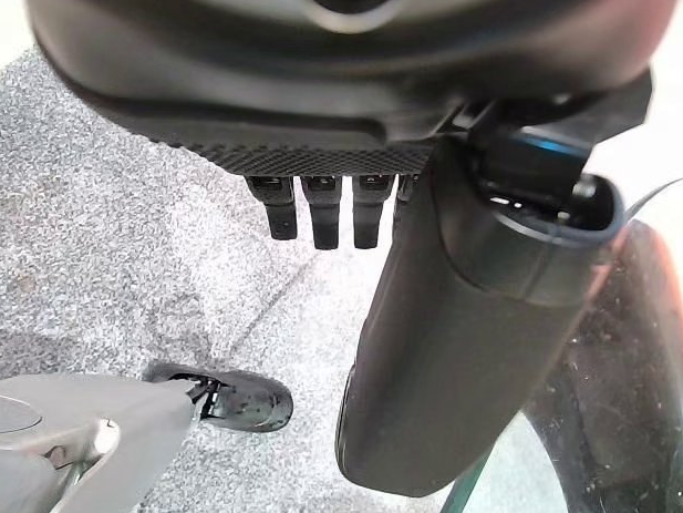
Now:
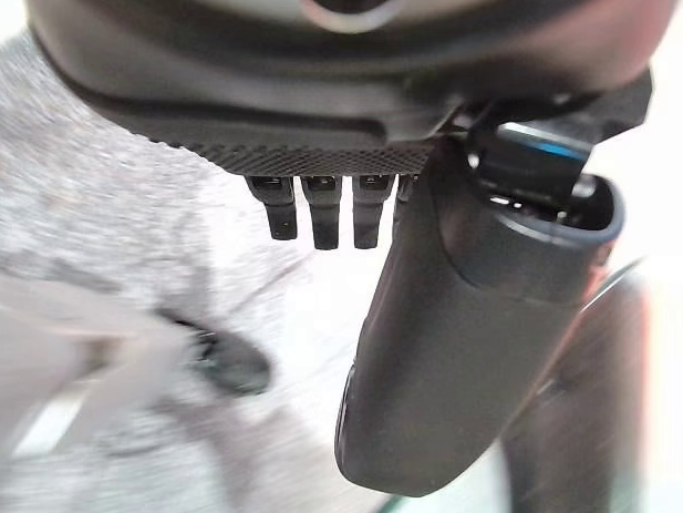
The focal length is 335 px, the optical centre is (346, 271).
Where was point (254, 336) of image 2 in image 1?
[261, 371]
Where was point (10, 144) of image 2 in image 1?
out of view
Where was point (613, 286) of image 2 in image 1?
hidden
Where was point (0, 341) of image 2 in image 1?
out of view
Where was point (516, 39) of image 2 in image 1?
on the gripper
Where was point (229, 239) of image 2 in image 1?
[215, 277]
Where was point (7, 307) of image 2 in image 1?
out of view
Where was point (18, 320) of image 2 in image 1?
out of view
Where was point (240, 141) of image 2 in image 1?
on the gripper
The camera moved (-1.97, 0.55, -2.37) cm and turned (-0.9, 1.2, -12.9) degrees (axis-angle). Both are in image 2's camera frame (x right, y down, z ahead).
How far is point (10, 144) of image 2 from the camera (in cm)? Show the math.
In image 1: out of view, so can't triangulate
Depth ≈ 41.3 cm
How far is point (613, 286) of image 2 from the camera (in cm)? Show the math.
In image 1: hidden, so can't triangulate
Depth ≈ 28.7 cm
